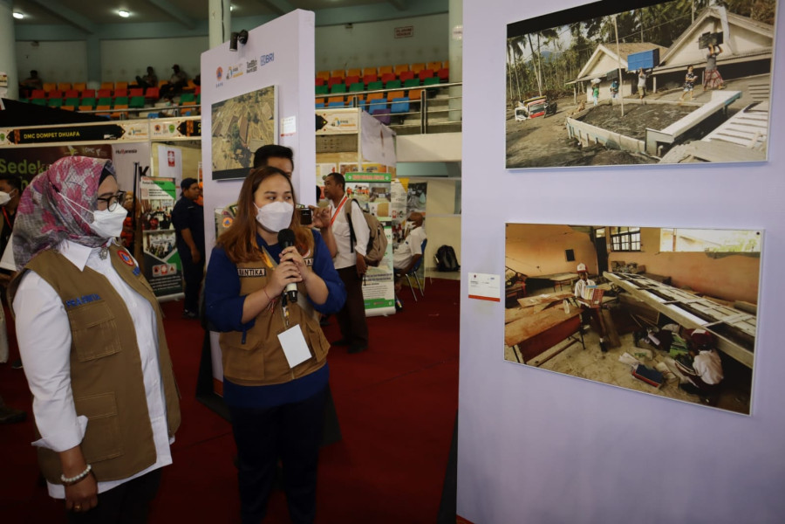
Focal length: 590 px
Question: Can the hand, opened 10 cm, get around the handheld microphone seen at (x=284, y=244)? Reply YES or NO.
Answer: YES

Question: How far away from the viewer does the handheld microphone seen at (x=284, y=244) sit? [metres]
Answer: about 2.18 m

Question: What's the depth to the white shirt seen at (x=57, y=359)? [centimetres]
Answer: about 166 cm

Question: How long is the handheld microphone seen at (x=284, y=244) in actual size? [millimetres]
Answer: about 272 mm

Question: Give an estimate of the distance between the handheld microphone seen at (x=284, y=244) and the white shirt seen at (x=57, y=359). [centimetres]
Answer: about 82 cm

